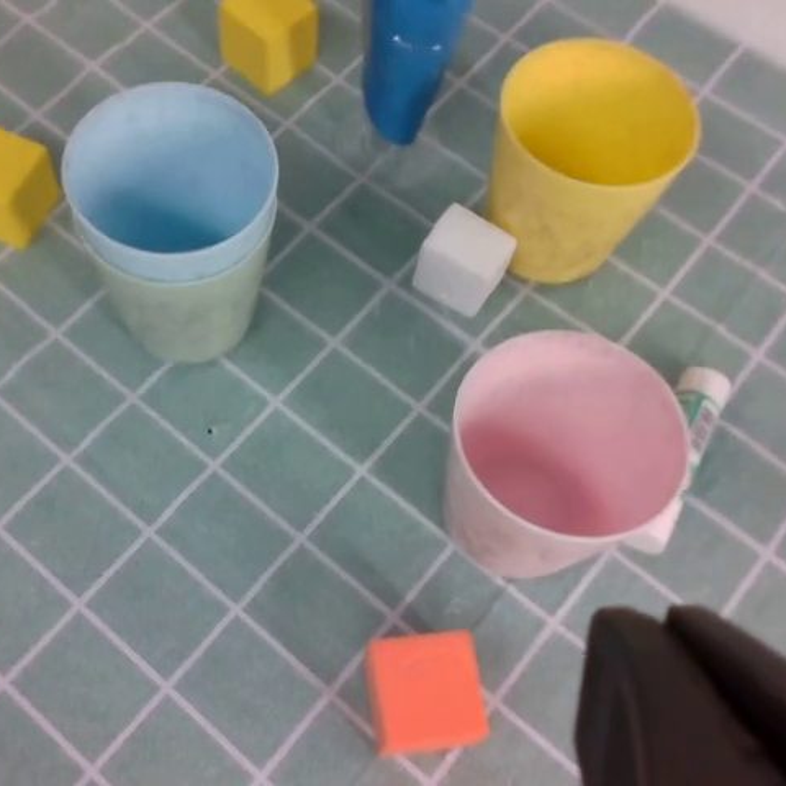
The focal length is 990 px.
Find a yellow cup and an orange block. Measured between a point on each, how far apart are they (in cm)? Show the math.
Yellow cup: pixel (600, 121), depth ≈ 44.5 cm
Orange block: pixel (424, 688), depth ≈ 35.3 cm
Difference in the image plane ≈ 24.6 cm
Depth difference = 44.5 − 35.3 = 9.2 cm
Distance = √(difference in the image plane² + depth difference²) = √(24.6² + 9.2²) = 26.3 cm
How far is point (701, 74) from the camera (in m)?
0.538
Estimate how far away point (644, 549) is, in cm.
41.3
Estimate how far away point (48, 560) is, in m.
0.410
